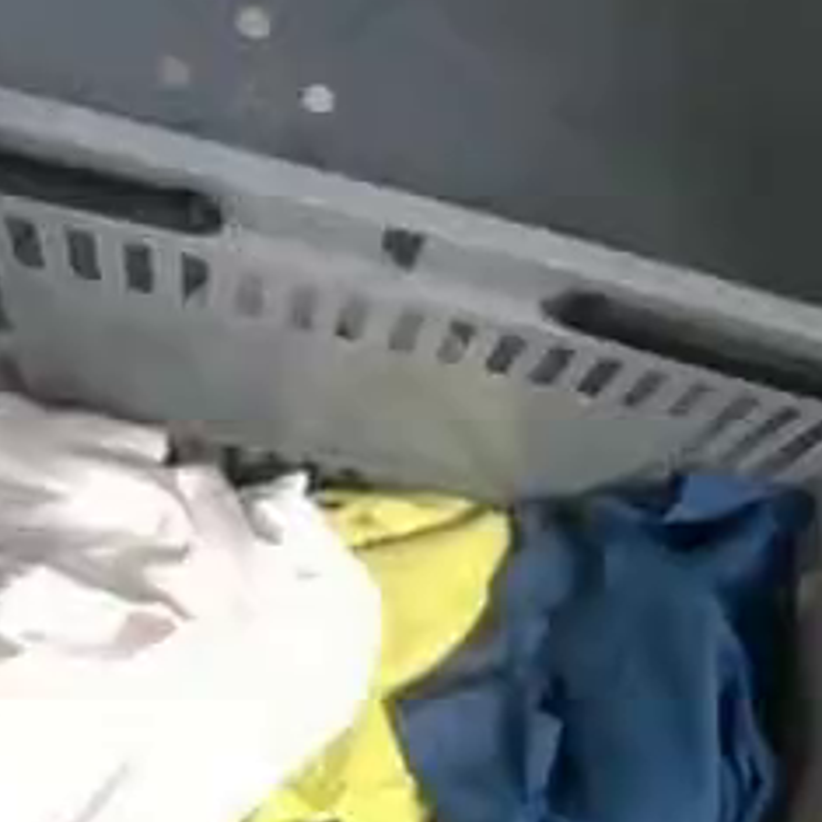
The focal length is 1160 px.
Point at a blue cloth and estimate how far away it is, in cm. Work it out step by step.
Position in the image: (585, 732)
Opposite edges: (419, 686), (764, 723)
Size in pixels = √((764 - 419)² + (723 - 686)²) = 347 px
Physical size ≈ 13.4 cm
Distance = focal length · physical size / size in pixels = 1160 · 13.4 / 347 = 44.8 cm
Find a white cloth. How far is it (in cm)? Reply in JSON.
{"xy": [71, 645], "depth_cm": 38.7}
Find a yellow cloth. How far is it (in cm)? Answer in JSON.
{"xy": [428, 543], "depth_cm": 46.3}
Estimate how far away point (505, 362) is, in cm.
37.1
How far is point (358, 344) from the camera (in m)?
0.37
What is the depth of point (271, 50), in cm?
55.1
